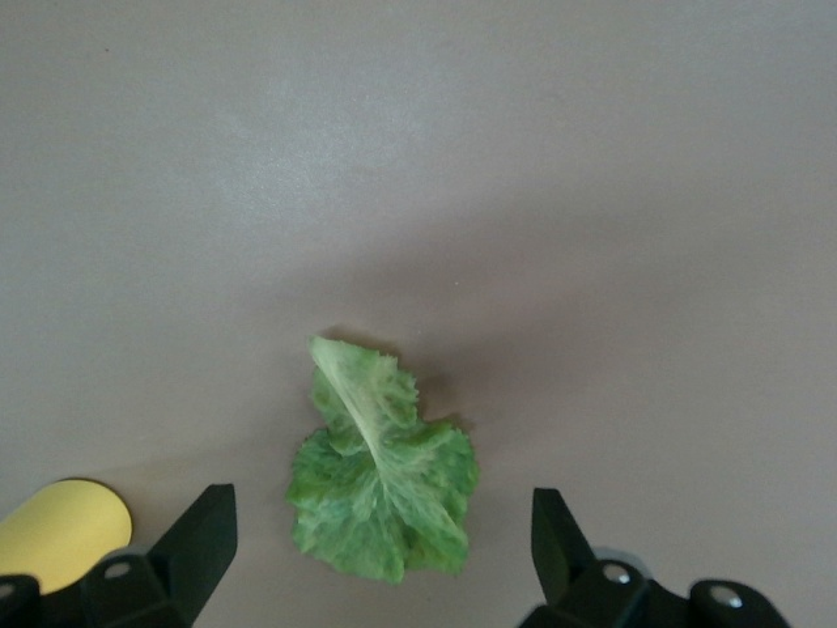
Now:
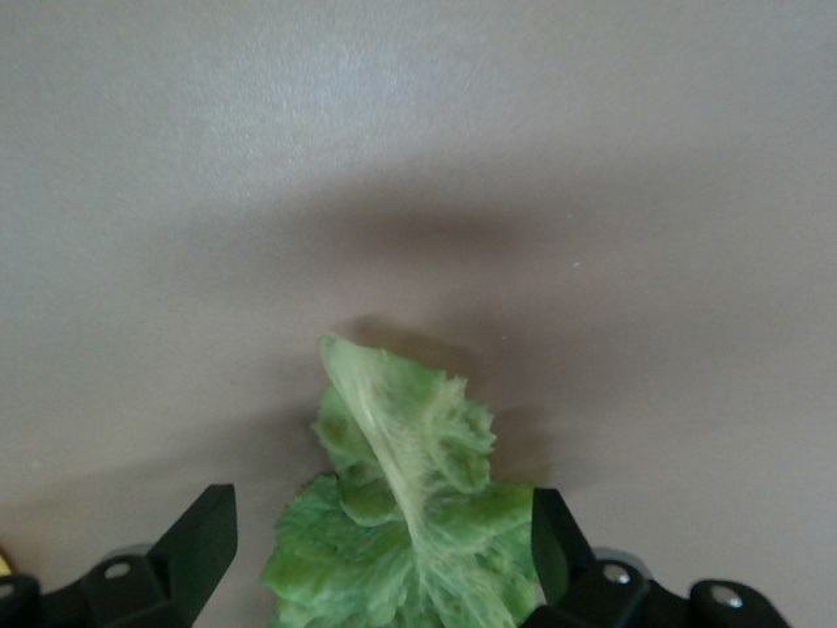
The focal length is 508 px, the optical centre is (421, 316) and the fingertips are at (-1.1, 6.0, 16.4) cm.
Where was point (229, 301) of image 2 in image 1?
[253, 324]
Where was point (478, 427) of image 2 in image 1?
[406, 386]
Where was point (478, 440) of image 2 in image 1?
[407, 394]
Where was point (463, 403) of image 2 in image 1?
[396, 372]
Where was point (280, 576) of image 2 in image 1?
[296, 494]
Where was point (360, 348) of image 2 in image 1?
[328, 340]
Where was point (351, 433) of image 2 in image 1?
[332, 397]
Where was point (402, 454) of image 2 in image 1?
[360, 402]
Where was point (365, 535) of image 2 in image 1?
[348, 467]
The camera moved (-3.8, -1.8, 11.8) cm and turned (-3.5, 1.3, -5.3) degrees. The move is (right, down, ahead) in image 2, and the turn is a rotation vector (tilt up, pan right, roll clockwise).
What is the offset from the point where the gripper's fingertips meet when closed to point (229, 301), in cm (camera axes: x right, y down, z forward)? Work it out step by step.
In image 1: (253, 324)
Lens distortion: small, but the point shifts too little to triangulate reliably
Depth ~ 17.4 cm
Right of the camera = (x - centre x) * depth / focal length = (229 - 421) * 17.4 / 508 = -6.6 cm
Down from the camera = (y - centre y) * depth / focal length = (301 - 316) * 17.4 / 508 = -0.5 cm
Offset = (right, down, depth) - fingertips = (-6.6, -0.5, 17.4) - (-1.1, 6.0, 16.4) = (-5.5, -6.5, 1.0) cm
Would closing now pinch that exact spot? no
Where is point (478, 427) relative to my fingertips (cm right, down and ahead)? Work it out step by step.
In image 1: (406, 386)
Lens distortion: small
With the camera's turn undone = (406, 386) rotated by (3.5, -1.3, 5.3) degrees = (390, 353)
Disparity in x = 390 - 478 = -88 px
Pixels from centre = 390 - 421 = -31 px
Depth = (focal length * move right - pixels from centre * move ahead) / disparity = (508 * (-3.8) - (-31) * 11.8) / (-88) = (-1930.4 - (-365.8)) / (-88) = -1564.6 / (-88) = 17.8 cm
Right of the camera = (x - centre x) * depth / focal length = (478 - 421) * 17.8 / 508 = 2.0 cm
Down from the camera = (y - centre y) * depth / focal length = (427 - 316) * 17.8 / 508 = 3.9 cm
Offset = (right, down, depth) - fingertips = (2.0, 3.9, 17.8) - (-1.1, 6.0, 16.4) = (3.1, -2.1, 1.4) cm
Would closing now pinch that exact spot? no
